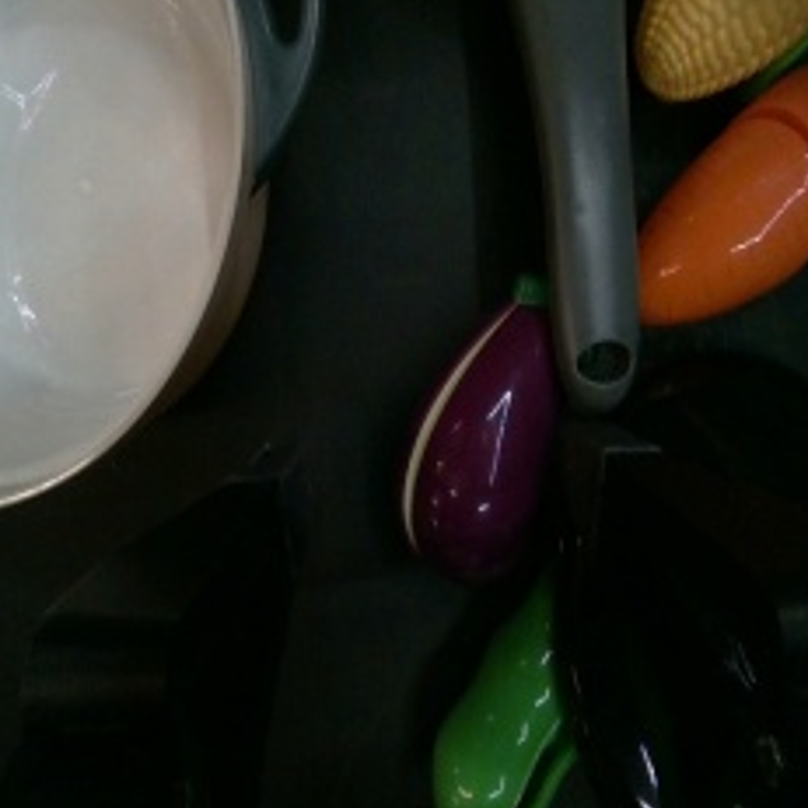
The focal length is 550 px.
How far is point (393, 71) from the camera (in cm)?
17.2
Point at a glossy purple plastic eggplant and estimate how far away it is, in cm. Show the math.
Position in the image: (480, 452)
Edge pixels: (425, 421), (547, 452)
Size in the image = √((547 − 425)² + (452 − 421)²) = 126 px
Real size ≈ 3.3 cm
Distance = focal length × real size / size in the image = 550 × 3.3 / 126 = 14.4 cm
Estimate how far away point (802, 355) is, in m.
0.169
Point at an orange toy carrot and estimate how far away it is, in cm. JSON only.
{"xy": [778, 183], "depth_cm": 14.1}
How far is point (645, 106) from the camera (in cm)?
16.9
